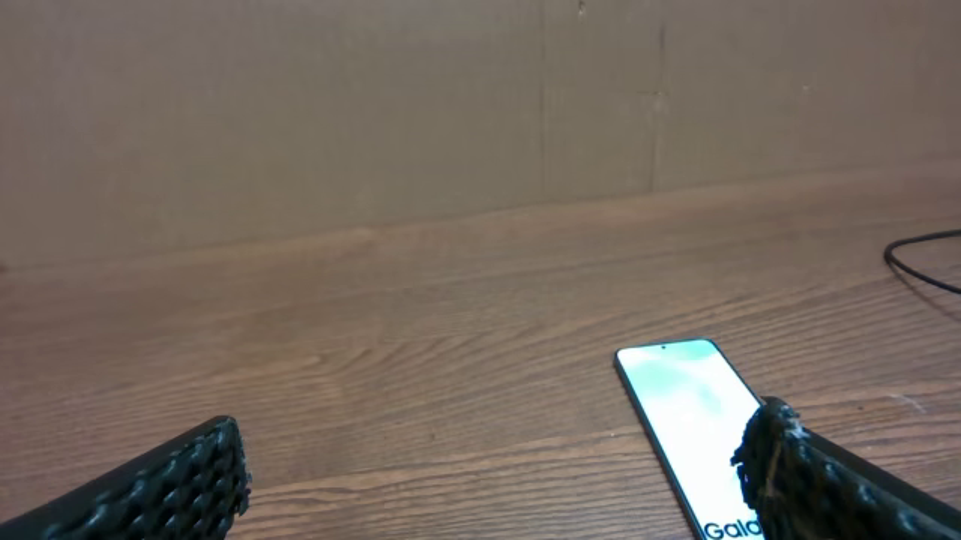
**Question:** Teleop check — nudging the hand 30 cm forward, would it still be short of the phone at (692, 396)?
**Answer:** No

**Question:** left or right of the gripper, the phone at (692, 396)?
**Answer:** The answer is right.

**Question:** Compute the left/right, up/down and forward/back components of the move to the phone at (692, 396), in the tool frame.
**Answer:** It's 13.7 cm to the right, 14.0 cm down and 17.7 cm forward in the gripper's frame.

